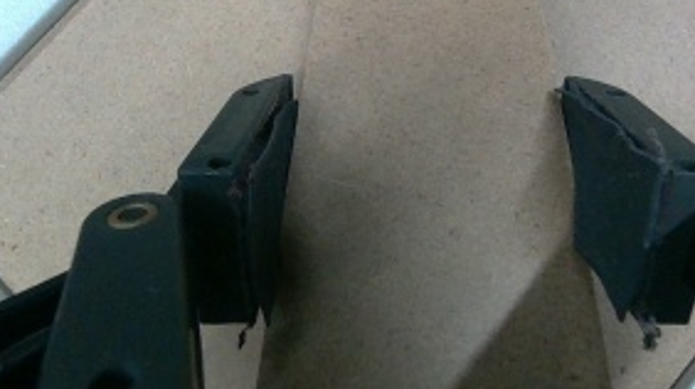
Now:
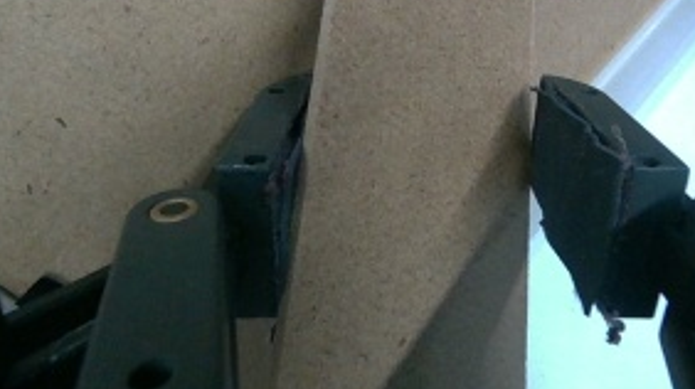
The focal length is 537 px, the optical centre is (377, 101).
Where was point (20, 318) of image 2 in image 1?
on the gripper
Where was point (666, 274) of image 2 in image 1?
on the gripper
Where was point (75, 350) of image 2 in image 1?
on the gripper
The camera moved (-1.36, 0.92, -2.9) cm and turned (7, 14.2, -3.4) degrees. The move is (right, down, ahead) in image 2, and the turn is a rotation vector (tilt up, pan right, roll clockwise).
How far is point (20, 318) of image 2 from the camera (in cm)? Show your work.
Same point in image 1: it moves with the camera, so can't triangulate
Estimated depth ≈ 6.0 cm
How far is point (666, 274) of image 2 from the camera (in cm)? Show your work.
Same point in image 1: it moves with the camera, so can't triangulate
Estimated depth ≈ 7.2 cm
